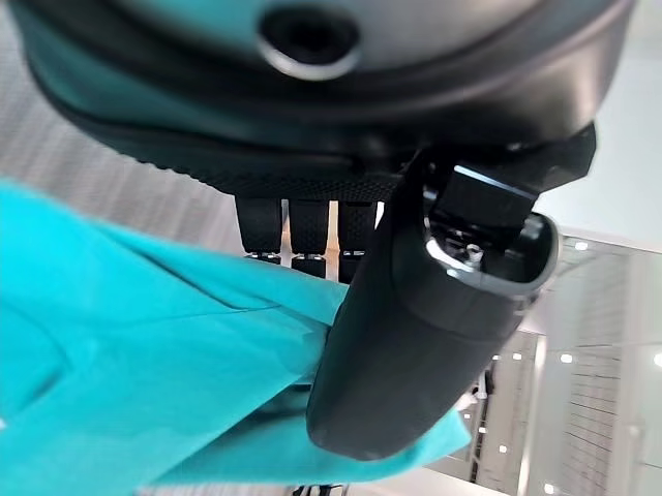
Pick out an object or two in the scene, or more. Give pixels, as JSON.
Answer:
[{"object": "teal cloth", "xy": [134, 363]}]

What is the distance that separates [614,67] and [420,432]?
0.089 m

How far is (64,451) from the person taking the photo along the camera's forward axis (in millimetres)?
104

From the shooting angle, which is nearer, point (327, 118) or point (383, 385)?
point (327, 118)

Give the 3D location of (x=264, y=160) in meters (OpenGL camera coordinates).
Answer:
(-0.016, 0.019, -0.061)

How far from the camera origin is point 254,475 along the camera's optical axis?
0.117 metres

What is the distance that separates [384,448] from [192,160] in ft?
0.298

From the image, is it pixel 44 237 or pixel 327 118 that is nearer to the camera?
pixel 327 118

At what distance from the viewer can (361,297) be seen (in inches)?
2.82

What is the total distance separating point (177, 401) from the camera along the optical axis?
117 mm

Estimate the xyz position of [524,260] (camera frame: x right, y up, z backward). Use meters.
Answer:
(0.037, 0.000, -0.065)

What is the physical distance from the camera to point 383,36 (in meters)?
0.040

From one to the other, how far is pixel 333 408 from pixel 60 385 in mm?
102

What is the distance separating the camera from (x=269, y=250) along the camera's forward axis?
136 mm

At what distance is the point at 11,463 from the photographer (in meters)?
0.099

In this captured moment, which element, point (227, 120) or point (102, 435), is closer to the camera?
point (227, 120)

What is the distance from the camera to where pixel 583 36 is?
1.54 inches

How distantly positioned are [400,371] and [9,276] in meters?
0.145
